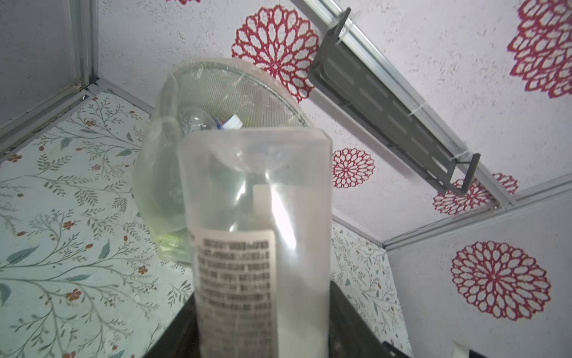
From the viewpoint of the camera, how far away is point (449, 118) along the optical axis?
0.471 metres

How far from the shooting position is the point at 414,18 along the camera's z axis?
14.20 inches

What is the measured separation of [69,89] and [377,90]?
688mm

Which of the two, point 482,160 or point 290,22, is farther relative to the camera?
point 482,160

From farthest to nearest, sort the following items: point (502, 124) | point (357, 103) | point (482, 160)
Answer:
point (482, 160), point (502, 124), point (357, 103)

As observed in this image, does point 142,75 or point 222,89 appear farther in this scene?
point 142,75

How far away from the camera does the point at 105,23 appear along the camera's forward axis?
1.449 feet

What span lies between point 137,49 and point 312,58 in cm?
40.9

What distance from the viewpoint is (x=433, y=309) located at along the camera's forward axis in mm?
674

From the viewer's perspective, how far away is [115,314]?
0.312m

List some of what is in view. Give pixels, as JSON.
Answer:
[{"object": "clear bottle", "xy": [256, 191]}]

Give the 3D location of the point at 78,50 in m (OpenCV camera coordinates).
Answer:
(-0.439, -0.269, 0.451)

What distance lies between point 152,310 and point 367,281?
626 millimetres

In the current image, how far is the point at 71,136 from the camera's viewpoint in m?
0.401

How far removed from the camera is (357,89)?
38.7cm

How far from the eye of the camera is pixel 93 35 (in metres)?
0.451

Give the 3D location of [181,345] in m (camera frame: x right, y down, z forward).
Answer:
(-0.028, 0.048, 0.061)

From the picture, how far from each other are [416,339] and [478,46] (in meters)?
0.805
